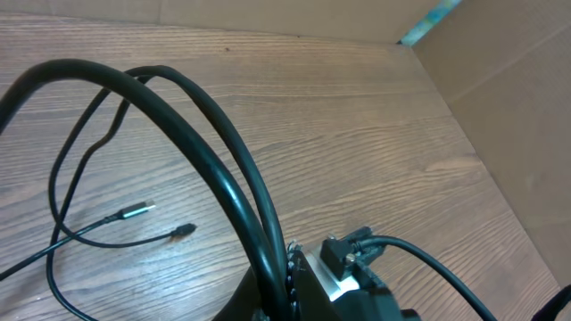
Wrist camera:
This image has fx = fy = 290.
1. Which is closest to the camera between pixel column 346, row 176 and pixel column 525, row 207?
Pixel column 346, row 176
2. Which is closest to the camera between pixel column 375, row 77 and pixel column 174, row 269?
Pixel column 174, row 269
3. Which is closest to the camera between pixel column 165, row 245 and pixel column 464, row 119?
Pixel column 165, row 245
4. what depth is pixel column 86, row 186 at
13.5 in
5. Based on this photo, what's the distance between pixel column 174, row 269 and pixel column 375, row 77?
24.7 in
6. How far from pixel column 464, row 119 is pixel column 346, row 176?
19.5 in
